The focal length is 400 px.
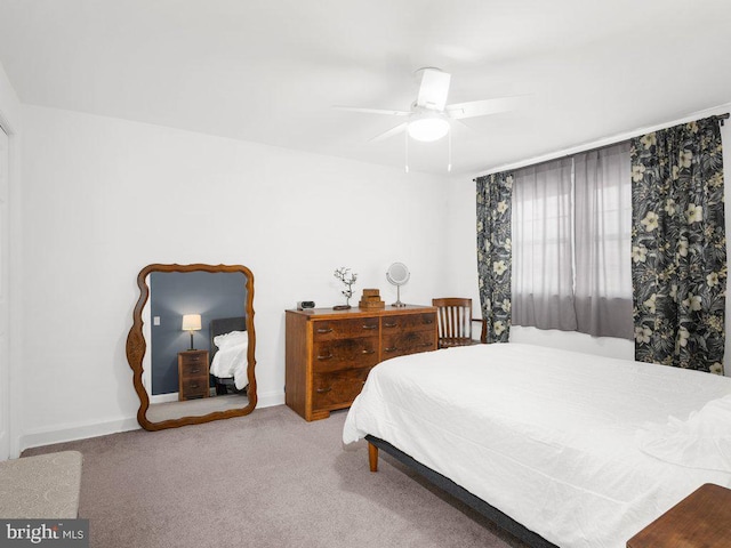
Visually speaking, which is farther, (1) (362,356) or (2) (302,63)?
(1) (362,356)

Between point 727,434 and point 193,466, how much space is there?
9.24ft

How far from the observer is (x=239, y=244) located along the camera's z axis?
381 cm

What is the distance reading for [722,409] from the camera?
1.36 m

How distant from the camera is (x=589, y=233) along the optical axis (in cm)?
373

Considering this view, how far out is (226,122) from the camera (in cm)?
336

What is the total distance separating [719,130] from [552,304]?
6.27 ft

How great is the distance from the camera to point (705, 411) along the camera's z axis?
1.38 m

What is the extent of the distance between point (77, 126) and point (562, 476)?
391cm

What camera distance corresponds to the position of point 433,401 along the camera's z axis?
2.03 m

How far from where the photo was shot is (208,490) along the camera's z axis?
238 cm

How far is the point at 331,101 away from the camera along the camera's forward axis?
2.92 m

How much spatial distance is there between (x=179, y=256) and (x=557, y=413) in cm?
317

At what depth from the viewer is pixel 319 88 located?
272cm

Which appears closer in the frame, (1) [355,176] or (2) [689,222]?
(2) [689,222]

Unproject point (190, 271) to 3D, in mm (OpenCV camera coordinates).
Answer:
(-1551, -25, 3523)

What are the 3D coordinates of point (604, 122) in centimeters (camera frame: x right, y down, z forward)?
(198, -125, 329)

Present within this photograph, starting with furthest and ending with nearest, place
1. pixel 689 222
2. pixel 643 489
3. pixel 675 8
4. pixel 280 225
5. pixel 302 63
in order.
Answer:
pixel 280 225
pixel 689 222
pixel 302 63
pixel 675 8
pixel 643 489

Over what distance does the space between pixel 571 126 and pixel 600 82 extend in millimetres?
785

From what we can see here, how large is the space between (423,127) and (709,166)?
90.8 inches

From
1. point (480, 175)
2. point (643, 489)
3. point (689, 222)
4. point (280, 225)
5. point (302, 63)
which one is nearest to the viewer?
point (643, 489)

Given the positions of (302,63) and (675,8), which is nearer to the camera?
(675,8)

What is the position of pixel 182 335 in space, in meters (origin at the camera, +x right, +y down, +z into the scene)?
(-1.60, 0.53, 3.48)
